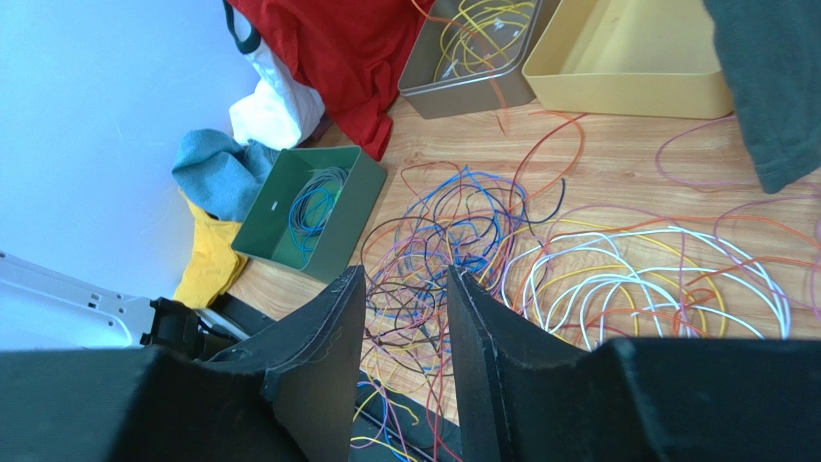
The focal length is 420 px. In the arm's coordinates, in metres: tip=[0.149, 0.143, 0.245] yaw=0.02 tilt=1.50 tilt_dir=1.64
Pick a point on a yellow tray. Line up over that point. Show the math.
Yellow tray: at (623, 59)
Where the gripper would land: (588, 398)
Gap right in the picture ≈ 0.115 m
Gap up in the picture ≈ 0.320 m
Picture right, in the arm's axes = (cos(yaw), sin(yaw)) = (cos(0.02), sin(0.02)) = (1.000, 0.020)
Picture up, in the arm's axes = (-sin(yaw), cos(yaw)) = (-0.020, 1.000)
Move = gap right × picture right + gap up × picture up = 0.115 × (1.000, 0.020) + 0.320 × (-0.020, 1.000) = (0.109, 0.322) m
Goal = tip + move = (0.149, 0.143) + (0.109, 0.322) = (0.258, 0.465) m
Length of the move = √(0.109² + 0.322²) = 0.340 m
Lined up before moving (within 0.02 m)? 0.340 ≥ 0.02, so no
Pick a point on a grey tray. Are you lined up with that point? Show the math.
Grey tray: at (463, 95)
Where the gripper would land: (588, 398)
Gap right in the picture ≈ -0.054 m
Gap up in the picture ≈ 0.355 m
Picture right, in the arm's axes = (cos(yaw), sin(yaw)) = (cos(0.02), sin(0.02)) = (1.000, 0.020)
Picture up, in the arm's axes = (-sin(yaw), cos(yaw)) = (-0.020, 1.000)
Move = gap right × picture right + gap up × picture up = -0.054 × (1.000, 0.020) + 0.355 × (-0.020, 1.000) = (-0.061, 0.354) m
Goal = tip + move = (0.149, 0.143) + (-0.061, 0.354) = (0.088, 0.497) m
Length of the move = √((-0.061)² + 0.354²) = 0.359 m
Lined up (within 0.02 m)? 0.359 ≥ 0.02, so no
